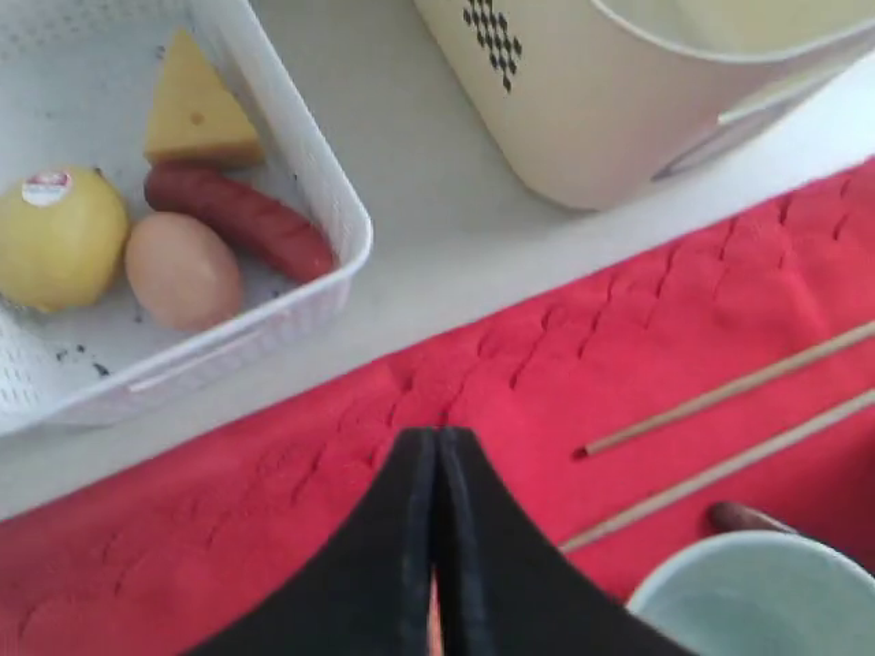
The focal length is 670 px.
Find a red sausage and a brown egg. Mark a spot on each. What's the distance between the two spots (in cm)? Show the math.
Red sausage: pixel (248, 219), depth ≈ 28.6 cm
Brown egg: pixel (183, 272), depth ≈ 27.3 cm
Gap across the image ≈ 3.2 cm
Depth gap = 28.6 - 27.3 = 1.3 cm
Distance = √(gap across the image² + depth gap²) = √(3.2² + 1.3²) = 3.5 cm
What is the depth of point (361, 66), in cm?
35.9
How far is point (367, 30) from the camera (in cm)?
36.6
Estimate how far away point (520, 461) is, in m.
0.30
